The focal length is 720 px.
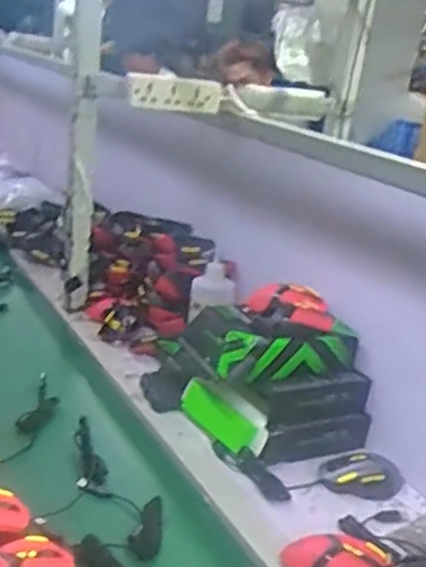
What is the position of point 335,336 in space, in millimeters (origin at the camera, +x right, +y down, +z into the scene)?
(180, 80, 1067)

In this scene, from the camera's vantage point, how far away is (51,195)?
2.16 meters

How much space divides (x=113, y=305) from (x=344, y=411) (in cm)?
59.7

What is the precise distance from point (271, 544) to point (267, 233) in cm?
91.4

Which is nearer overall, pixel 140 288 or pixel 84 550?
pixel 84 550

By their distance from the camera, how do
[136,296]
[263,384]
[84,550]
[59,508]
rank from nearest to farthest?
[84,550] → [59,508] → [263,384] → [136,296]

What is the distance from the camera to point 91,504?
2.806ft

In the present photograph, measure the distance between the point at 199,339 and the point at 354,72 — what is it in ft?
2.72

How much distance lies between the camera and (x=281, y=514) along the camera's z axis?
0.89m

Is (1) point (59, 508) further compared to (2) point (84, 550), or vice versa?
(1) point (59, 508)

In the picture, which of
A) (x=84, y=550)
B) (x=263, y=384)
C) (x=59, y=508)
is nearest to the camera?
(x=84, y=550)

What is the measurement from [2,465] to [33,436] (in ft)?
0.28

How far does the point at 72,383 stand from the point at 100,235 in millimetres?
555

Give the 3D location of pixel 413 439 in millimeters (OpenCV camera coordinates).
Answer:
(402, 312, 1420)

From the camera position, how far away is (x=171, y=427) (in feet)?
3.46

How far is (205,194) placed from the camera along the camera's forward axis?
5.328ft

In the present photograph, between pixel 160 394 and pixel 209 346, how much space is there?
0.373 ft

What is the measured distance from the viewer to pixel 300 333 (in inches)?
41.18

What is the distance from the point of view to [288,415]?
3.285 ft

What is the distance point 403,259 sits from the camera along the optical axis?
1.52m

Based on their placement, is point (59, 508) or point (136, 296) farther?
point (136, 296)

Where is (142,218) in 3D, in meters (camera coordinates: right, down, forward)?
(-0.157, -0.139, 1.636)

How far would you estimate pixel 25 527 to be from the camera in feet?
2.58
